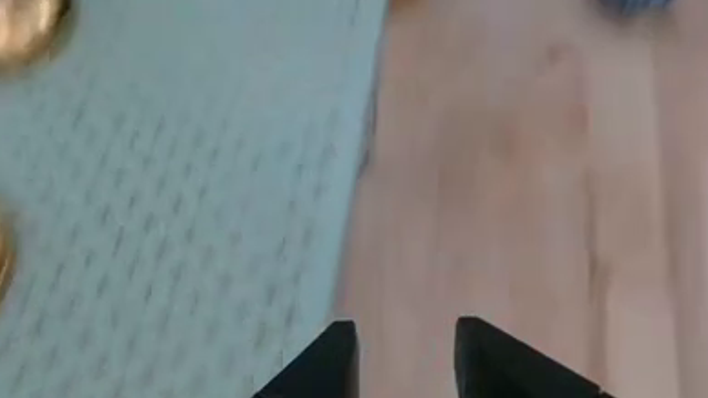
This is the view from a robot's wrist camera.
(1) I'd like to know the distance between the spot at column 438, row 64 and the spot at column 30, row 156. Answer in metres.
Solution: 0.277 metres
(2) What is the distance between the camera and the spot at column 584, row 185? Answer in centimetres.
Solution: 37.0 centimetres
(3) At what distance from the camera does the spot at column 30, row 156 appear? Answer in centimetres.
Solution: 21.4 centimetres
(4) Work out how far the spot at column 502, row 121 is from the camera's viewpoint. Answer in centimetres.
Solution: 39.2 centimetres
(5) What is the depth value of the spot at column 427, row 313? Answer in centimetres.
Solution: 32.9 centimetres
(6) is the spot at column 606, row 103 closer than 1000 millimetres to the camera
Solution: yes
